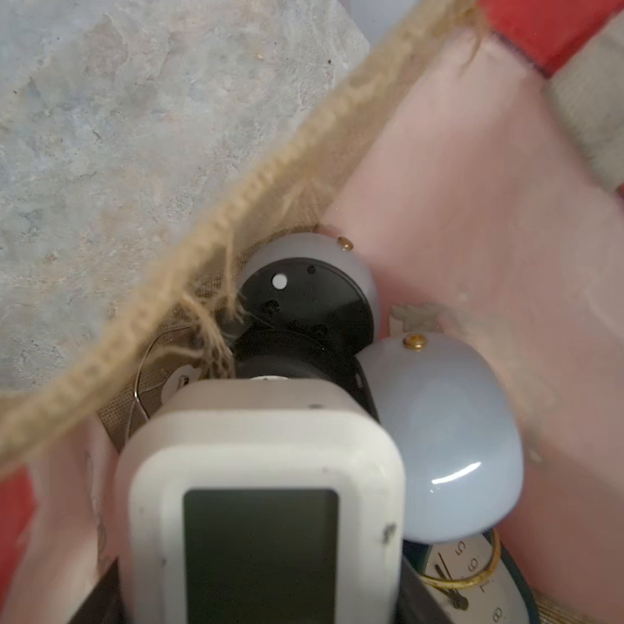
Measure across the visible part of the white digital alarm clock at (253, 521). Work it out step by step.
True size ≈ 4.9 cm
Opposite edges: (115, 521), (402, 521)
Size in the image = 402 - 115 = 287 px
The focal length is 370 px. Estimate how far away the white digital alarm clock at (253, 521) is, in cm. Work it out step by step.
Depth = focal length · true size / size in the image = 370 · 4.9 / 287 = 6.3 cm
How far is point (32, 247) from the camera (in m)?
0.27
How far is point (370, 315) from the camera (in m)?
0.20
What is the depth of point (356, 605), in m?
0.07
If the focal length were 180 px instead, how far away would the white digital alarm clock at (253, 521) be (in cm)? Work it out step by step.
Depth = focal length · true size / size in the image = 180 · 4.9 / 287 = 3.1 cm
